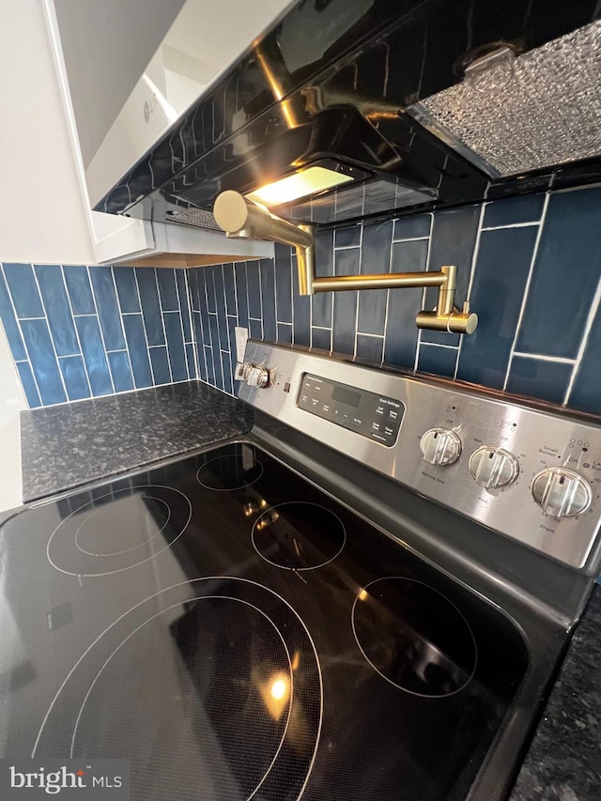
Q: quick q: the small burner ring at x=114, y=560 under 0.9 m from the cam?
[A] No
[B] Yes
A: [B]
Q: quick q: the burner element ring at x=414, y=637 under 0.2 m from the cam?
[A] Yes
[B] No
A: [B]
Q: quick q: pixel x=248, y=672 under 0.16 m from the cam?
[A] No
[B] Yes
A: [A]
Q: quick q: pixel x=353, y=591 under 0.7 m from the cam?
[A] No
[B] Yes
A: [B]
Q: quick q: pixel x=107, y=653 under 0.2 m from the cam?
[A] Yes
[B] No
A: [B]
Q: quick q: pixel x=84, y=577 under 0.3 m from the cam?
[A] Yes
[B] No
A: [B]
